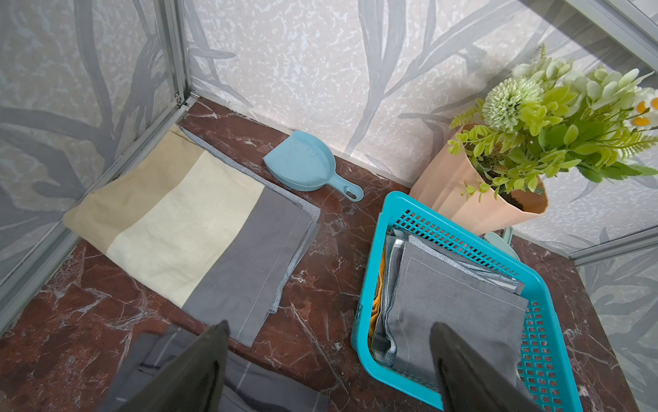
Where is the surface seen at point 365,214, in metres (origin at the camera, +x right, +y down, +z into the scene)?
(0.082, 0.020, 0.491)

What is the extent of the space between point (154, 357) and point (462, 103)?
0.61 metres

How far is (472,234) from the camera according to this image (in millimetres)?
417

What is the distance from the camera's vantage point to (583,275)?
0.73 m

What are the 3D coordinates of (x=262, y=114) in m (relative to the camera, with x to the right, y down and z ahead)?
(-0.150, -0.196, 0.534)

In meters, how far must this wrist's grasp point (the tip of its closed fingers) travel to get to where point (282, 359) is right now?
0.27

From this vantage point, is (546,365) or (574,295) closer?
(546,365)

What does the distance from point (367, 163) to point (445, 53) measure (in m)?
0.27

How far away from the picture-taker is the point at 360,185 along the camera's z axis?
1.726ft

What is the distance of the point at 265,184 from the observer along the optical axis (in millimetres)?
407

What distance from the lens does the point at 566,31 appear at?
0.35 metres

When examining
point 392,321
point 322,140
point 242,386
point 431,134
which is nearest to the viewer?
point 242,386

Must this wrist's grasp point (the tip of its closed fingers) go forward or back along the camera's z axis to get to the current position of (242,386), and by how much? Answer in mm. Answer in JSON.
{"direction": "forward", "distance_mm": 188}

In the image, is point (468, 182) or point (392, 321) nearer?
point (392, 321)

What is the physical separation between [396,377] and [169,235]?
33.1 centimetres

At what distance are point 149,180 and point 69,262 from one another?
12.6 centimetres

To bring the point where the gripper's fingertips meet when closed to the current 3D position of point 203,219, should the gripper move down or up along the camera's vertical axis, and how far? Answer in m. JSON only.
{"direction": "up", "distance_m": 0.029}

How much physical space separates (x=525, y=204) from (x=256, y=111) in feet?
1.94

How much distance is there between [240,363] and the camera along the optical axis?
28.9 cm

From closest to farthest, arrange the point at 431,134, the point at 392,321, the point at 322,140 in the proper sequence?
the point at 392,321
the point at 431,134
the point at 322,140

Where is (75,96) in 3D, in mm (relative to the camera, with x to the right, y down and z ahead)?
(-328, -131, 298)

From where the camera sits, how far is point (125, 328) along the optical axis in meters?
0.27

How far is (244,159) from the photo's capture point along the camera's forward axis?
0.45 meters

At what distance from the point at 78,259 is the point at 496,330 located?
63.3 centimetres

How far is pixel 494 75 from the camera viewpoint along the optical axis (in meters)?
0.41

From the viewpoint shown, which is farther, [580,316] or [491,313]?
[580,316]

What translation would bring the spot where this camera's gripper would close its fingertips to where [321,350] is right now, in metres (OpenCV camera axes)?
(-0.009, 0.149, 0.241)
